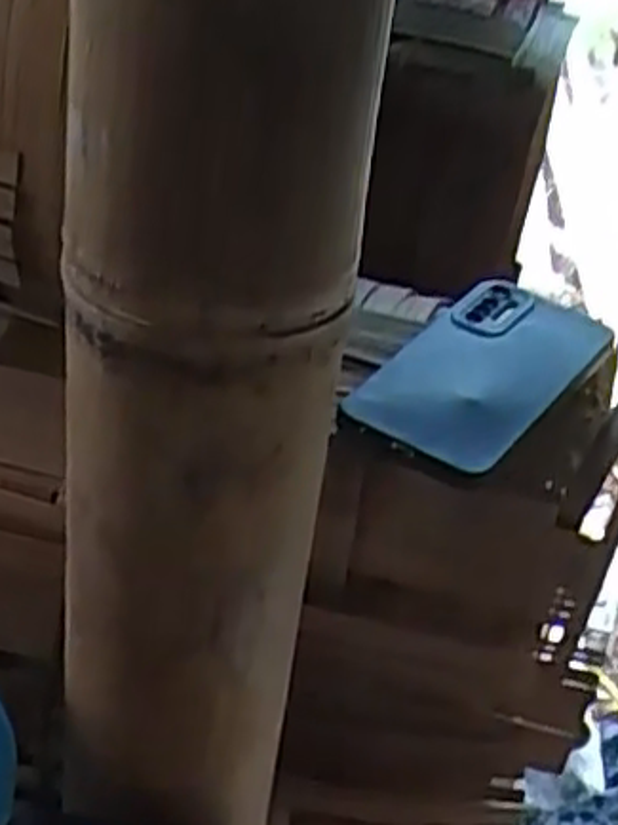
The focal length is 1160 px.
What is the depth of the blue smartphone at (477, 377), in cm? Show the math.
Edges: (340, 406), (613, 334)
Physical size across the view ≈ 13.6 cm
Size in pixels = sqrt((613 - 340)^2 + (406 - 334)^2) = 282 px
Depth = focal length * physical size / size in pixels = 1160 * 13.6 / 282 = 55.9 cm
